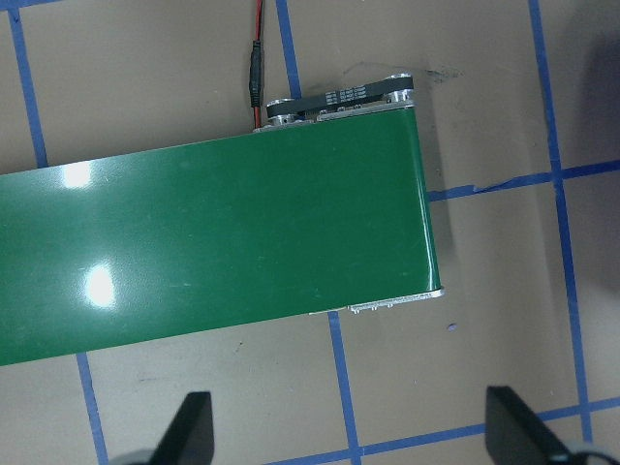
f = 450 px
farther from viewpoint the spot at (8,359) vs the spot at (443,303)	The spot at (443,303)
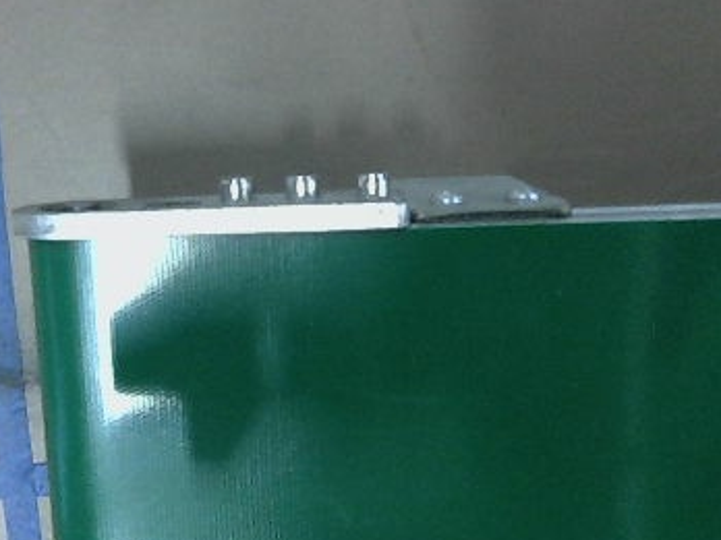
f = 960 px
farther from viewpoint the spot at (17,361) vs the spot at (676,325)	The spot at (17,361)
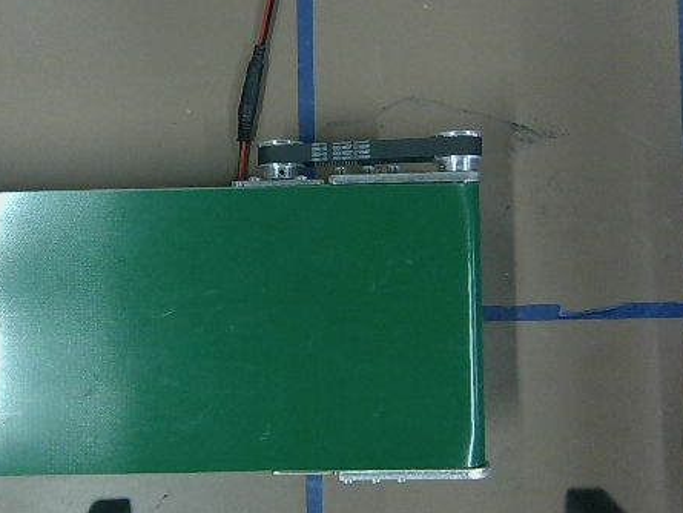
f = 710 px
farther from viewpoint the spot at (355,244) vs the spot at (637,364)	The spot at (637,364)
